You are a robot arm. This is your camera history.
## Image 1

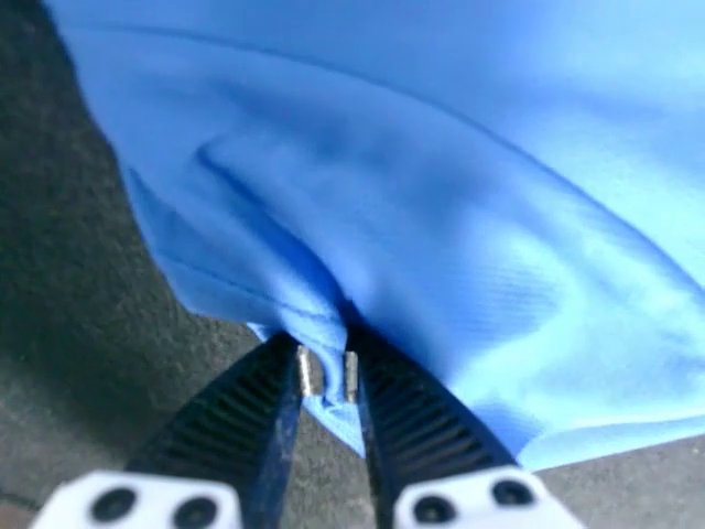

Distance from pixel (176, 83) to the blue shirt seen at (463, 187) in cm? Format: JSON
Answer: {"result_cm": 5.6}
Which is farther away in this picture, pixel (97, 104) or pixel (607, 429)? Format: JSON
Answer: {"result": "pixel (607, 429)"}
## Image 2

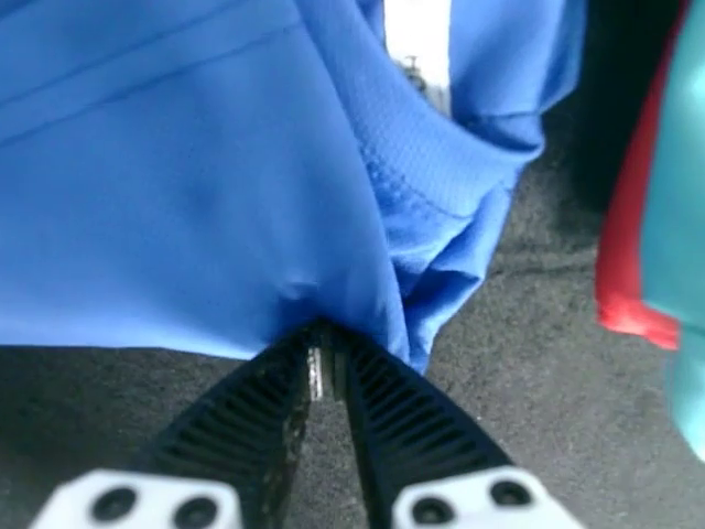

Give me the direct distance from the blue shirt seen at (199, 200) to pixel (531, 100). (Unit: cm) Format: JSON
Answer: {"result_cm": 7.4}
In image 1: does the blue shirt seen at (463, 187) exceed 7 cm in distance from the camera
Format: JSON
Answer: {"result": true}
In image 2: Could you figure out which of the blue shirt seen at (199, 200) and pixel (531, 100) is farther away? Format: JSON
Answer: {"result": "blue shirt seen at (199, 200)"}
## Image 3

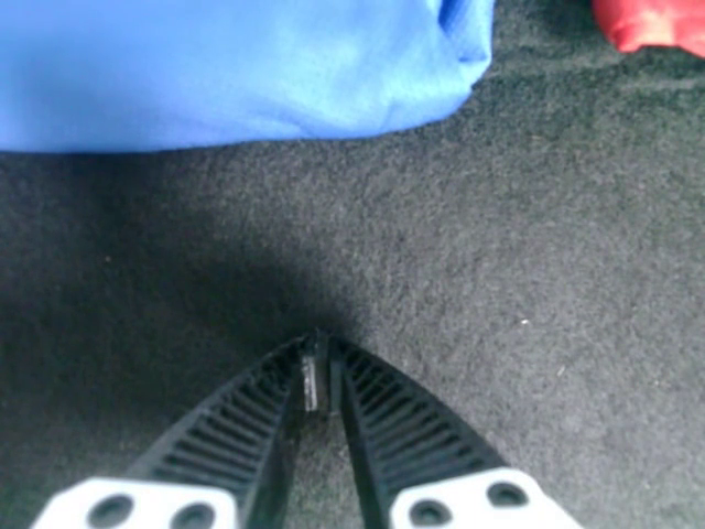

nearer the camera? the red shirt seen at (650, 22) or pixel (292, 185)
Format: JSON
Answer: {"result": "red shirt seen at (650, 22)"}
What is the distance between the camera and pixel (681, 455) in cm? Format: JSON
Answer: {"result_cm": 12.5}
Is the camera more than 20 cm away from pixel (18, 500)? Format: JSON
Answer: {"result": false}
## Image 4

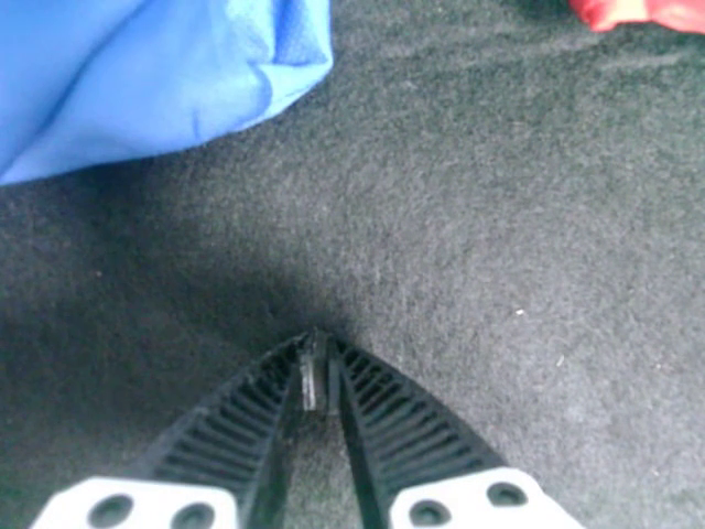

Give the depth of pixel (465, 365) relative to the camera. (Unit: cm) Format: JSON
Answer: {"result_cm": 12.3}
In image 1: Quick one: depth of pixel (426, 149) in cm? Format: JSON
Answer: {"result_cm": 9.3}
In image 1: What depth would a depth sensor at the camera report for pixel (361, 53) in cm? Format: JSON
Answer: {"result_cm": 8.4}
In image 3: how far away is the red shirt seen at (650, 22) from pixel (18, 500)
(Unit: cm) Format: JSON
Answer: {"result_cm": 18.1}
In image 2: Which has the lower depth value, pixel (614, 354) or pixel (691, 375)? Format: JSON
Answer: {"result": "pixel (691, 375)"}
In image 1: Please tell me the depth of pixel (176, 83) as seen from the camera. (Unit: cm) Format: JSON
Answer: {"result_cm": 8.9}
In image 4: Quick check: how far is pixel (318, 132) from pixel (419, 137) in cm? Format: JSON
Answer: {"result_cm": 2.4}
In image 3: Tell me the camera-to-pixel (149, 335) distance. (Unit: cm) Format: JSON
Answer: {"result_cm": 12.6}
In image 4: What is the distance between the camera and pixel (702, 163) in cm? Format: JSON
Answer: {"result_cm": 11.8}
